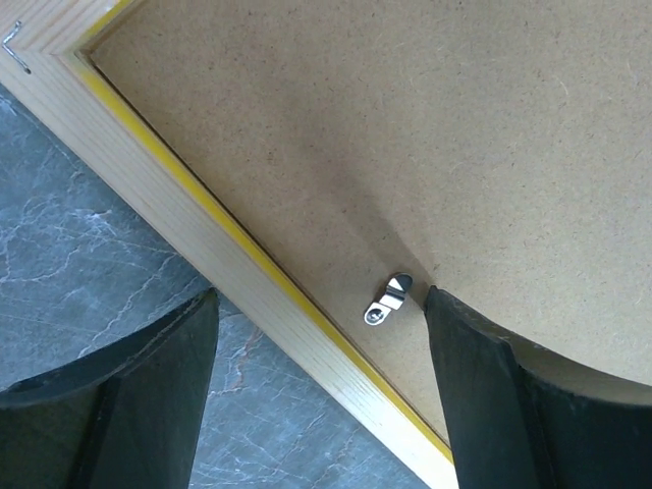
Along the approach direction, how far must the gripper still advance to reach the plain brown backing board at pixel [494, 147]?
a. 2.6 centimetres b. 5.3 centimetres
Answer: a
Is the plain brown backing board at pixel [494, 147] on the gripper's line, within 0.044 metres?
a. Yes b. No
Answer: b
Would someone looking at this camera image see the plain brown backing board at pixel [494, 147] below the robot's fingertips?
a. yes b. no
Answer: b
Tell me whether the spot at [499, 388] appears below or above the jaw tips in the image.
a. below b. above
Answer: a
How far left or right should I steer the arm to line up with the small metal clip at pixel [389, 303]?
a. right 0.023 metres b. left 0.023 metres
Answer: a
